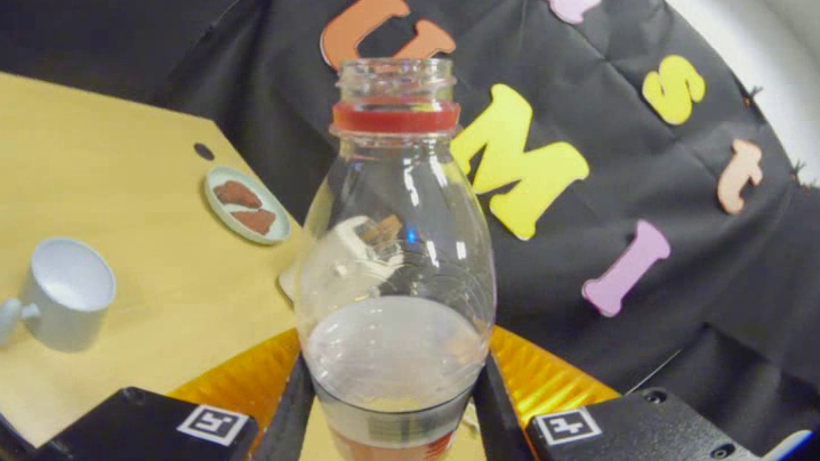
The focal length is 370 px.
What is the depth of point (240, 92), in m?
0.945
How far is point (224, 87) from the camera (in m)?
0.951
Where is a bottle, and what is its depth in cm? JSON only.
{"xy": [395, 267], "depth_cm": 8.8}
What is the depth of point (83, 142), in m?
0.487
